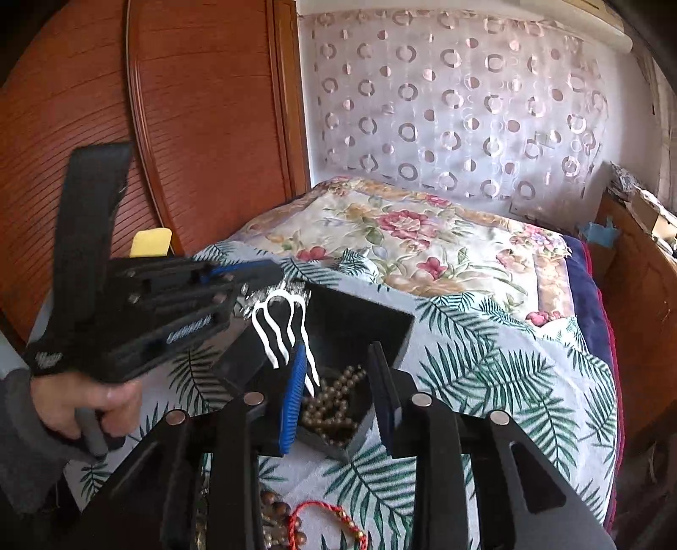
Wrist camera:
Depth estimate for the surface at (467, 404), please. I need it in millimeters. That's 199 millimeters.
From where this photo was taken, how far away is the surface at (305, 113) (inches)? It's roughly 74.6 inches from the lens.
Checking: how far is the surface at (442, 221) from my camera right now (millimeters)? That's 1062 millimeters.
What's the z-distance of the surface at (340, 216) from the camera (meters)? The depth is 1.089 meters.
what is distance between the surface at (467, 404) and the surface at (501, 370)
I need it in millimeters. Roughly 57 millimeters in a straight line.
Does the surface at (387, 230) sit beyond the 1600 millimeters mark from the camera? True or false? false
